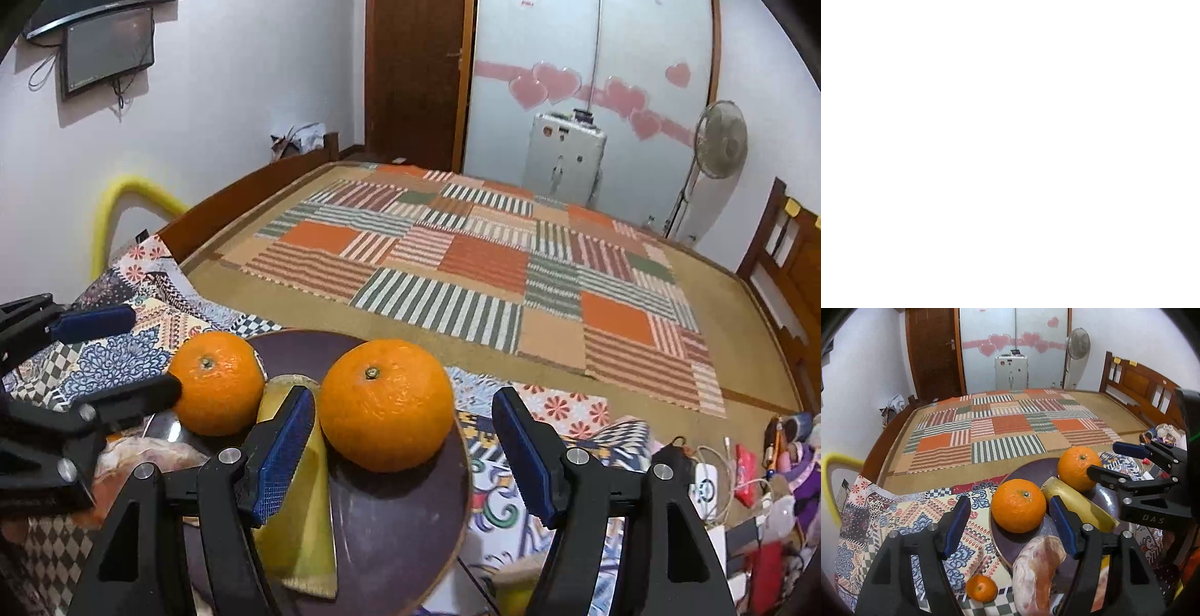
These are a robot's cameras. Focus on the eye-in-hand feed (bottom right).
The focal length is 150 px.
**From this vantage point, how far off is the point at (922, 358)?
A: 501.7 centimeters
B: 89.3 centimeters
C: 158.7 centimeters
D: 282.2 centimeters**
C

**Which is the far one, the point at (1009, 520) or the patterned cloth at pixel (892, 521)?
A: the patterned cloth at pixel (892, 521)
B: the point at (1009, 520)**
A

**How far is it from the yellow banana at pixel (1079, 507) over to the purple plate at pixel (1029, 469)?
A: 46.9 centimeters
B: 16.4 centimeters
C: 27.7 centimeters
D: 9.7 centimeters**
D

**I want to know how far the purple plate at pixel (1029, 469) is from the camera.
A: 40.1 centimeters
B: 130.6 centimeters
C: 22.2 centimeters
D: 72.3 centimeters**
C

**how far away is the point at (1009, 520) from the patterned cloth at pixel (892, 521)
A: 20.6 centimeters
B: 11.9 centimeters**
A

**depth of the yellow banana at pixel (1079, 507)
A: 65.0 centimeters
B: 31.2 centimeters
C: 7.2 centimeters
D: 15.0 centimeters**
D

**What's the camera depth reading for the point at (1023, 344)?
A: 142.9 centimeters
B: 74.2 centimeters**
A

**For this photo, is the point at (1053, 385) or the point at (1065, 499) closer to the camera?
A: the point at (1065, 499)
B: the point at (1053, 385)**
A

